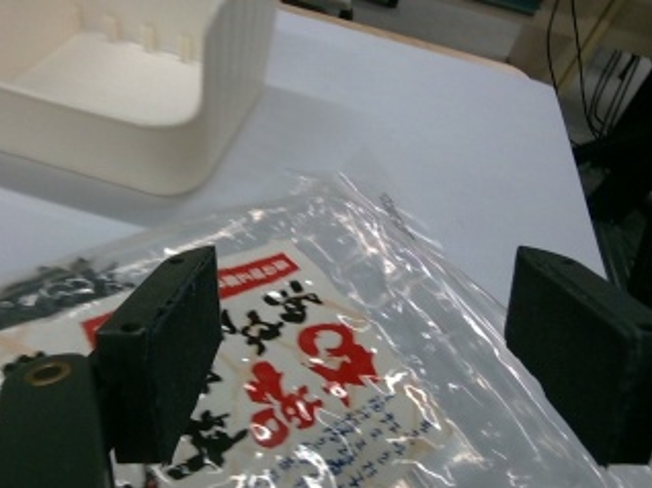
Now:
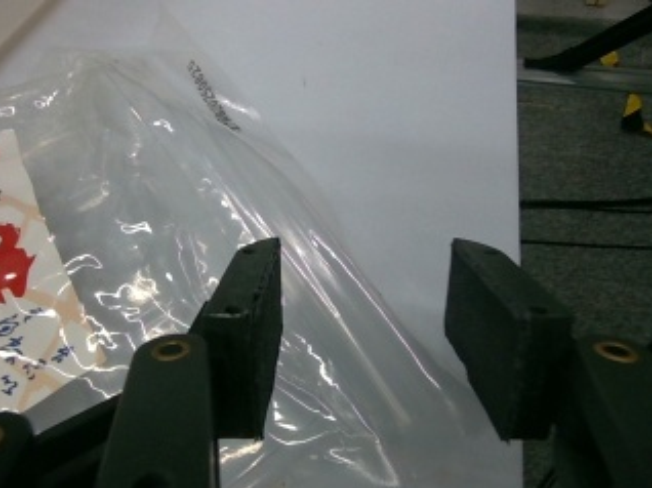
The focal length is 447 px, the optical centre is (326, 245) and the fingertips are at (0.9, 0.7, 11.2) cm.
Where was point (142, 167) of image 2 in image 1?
[399, 282]
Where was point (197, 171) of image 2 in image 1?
[435, 288]
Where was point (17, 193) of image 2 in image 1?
[333, 299]
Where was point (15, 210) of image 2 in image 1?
[341, 313]
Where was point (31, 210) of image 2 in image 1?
[353, 314]
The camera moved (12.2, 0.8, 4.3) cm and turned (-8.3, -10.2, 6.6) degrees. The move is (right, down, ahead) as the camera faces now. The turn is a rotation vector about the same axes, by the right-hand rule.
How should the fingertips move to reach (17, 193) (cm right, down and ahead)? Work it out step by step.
Match in image 1: (333, 299)
Lens distortion: small
Without the rotation = (333, 299) rotated by (8.3, 10.2, -6.6) degrees = (416, 229)
Disparity in x = 416 - 17 = 399 px
Pixels from centre = 416 - 326 = 90 px
Depth = (focal length × move right - pixels from centre × move ahead) / disparity = (447 × 12.2 - 90 × 4.3) / 399 = (5453.4 - 387) / 399 = 5066.4 / 399 = 12.7 cm
Right of the camera = (x - centre x) × depth / focal length = (17 - 326) × 12.7 / 447 = -8.8 cm
Down from the camera = (y - centre y) × depth / focal length = (193 - 245) × 12.7 / 447 = -1.5 cm
Offset = (right, down, depth) - fingertips = (-8.8, -1.5, 12.7) - (0.9, 0.7, 11.2) = (-9.7, -2.2, 1.5) cm
Between the fingers? no
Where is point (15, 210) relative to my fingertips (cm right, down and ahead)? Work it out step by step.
Match in image 1: (341, 313)
Lens distortion: small
Without the rotation = (341, 313) rotated by (8.3, 10.2, -6.6) degrees = (425, 242)
Disparity in x = 425 - 15 = 410 px
Pixels from centre = 425 - 326 = 99 px
Depth = (focal length × move right - pixels from centre × move ahead) / disparity = (447 × 12.2 - 99 × 4.3) / 410 = (5453.4 - 425.7) / 410 = 5027.7 / 410 = 12.3 cm
Right of the camera = (x - centre x) × depth / focal length = (15 - 326) × 12.3 / 447 = -8.6 cm
Down from the camera = (y - centre y) × depth / focal length = (210 - 245) × 12.3 / 447 = -1.0 cm
Offset = (right, down, depth) - fingertips = (-8.6, -1.0, 12.3) - (0.9, 0.7, 11.2) = (-9.5, -1.7, 1.1) cm
Between the fingers? no
